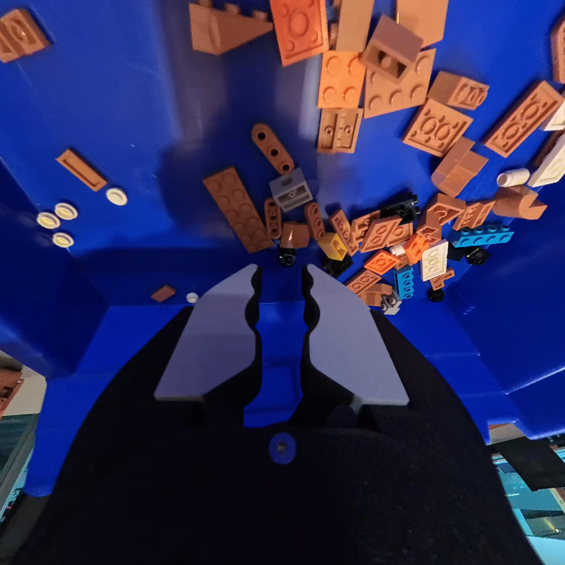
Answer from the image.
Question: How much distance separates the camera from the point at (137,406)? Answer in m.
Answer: 0.06 m

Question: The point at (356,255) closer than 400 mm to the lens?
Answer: yes

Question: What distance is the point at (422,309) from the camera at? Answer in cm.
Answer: 19 cm

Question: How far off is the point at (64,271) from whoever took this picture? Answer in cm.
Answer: 13 cm

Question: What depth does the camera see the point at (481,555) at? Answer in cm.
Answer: 4 cm

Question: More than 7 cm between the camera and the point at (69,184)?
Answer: yes

